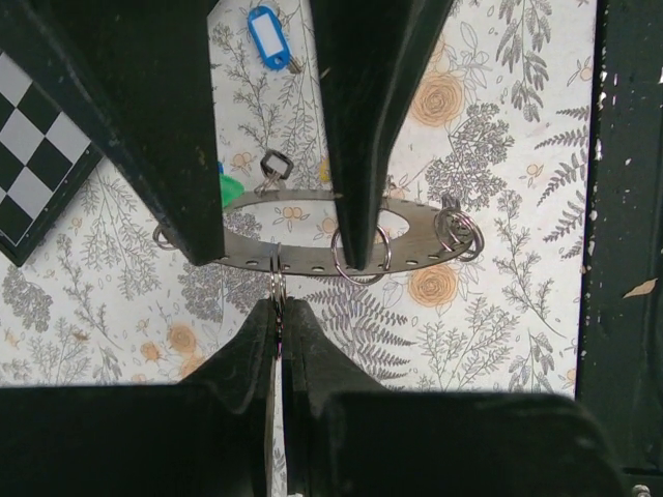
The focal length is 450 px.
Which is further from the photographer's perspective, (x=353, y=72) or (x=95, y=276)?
(x=95, y=276)

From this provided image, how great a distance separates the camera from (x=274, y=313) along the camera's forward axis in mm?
123

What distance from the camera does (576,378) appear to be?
388 millimetres

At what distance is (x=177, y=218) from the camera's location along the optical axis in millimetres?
109

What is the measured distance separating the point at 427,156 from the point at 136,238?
0.269 meters

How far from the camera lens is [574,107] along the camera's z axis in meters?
0.340

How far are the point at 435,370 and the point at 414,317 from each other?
0.052 metres

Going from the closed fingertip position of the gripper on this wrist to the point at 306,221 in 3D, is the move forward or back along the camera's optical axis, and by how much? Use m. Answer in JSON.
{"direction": "forward", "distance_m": 0.233}

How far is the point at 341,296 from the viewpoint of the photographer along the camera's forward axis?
39.2 cm

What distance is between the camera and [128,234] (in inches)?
15.88

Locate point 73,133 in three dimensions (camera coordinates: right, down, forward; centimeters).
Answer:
(-22.4, -10.0, 36.6)

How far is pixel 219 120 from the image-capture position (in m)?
0.370

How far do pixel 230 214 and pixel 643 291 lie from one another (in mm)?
336

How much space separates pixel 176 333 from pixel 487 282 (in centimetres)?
28.6

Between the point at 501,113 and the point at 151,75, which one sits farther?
the point at 501,113

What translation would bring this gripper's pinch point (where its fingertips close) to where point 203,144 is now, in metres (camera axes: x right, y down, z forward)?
(-0.019, -0.049, -0.029)

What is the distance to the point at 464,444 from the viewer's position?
31 mm

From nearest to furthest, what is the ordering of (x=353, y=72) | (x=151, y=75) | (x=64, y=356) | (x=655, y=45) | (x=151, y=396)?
(x=151, y=396)
(x=353, y=72)
(x=151, y=75)
(x=655, y=45)
(x=64, y=356)

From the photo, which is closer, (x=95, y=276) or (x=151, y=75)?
(x=151, y=75)

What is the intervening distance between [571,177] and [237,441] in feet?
1.200

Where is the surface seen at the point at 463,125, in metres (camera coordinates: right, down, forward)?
(0.100, -0.094, 0.351)

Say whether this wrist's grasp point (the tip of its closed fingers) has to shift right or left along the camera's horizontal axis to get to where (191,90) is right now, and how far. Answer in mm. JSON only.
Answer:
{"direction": "left", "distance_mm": 21}

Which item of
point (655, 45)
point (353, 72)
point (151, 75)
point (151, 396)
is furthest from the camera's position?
point (655, 45)

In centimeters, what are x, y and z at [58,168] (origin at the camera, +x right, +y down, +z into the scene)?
(-24.3, -7.2, 37.5)

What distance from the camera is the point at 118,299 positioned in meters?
0.420

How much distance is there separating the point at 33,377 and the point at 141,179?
0.480 meters

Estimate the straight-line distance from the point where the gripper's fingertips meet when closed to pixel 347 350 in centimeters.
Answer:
26.6
